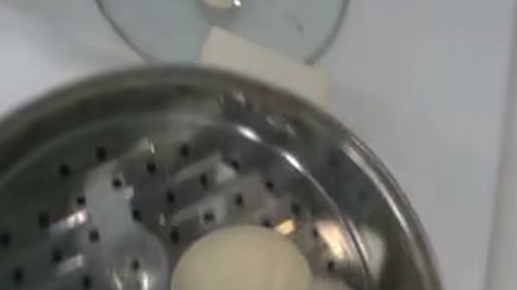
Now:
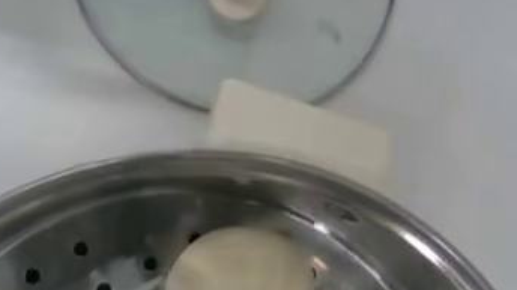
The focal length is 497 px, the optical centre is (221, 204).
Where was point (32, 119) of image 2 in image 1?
[49, 80]
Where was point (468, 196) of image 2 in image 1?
[403, 162]
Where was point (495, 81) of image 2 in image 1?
[427, 72]
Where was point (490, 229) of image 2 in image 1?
[421, 189]
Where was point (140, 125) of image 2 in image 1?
hidden
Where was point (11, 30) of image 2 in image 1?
[33, 7]
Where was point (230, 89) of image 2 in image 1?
[216, 38]
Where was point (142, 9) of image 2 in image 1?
out of view
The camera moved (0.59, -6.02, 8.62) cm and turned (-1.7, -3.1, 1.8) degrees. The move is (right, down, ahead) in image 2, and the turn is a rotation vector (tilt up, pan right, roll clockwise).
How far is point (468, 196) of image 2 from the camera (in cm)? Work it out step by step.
In image 1: (403, 162)
Lens distortion: small
Corrected for the turn = (403, 162) rotated by (1.7, 3.1, -1.8) degrees = (433, 140)
Disparity in y = 140 - 196 = -56 px
Pixels from centre = 140 - 204 = -64 px
Depth = (focal length * move down - pixels from centre * move ahead) / disparity = (497 * (-6.02) - (-64) * 8.62) / (-56) = (-2991.94 - (-551.68)) / (-56) = -2440.26 / (-56) = 43.6 cm
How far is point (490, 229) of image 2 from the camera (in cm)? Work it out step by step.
In image 1: (421, 189)
Lens distortion: small
Corrected for the turn = (421, 189) rotated by (1.7, 3.1, -1.8) degrees = (452, 167)
Disparity in y = 167 - 229 = -62 px
Pixels from centre = 167 - 204 = -37 px
Depth = (focal length * move down - pixels from centre * move ahead) / disparity = (497 * (-6.02) - (-37) * 8.62) / (-62) = (-2991.94 - (-318.94)) / (-62) = -2673 / (-62) = 43.1 cm
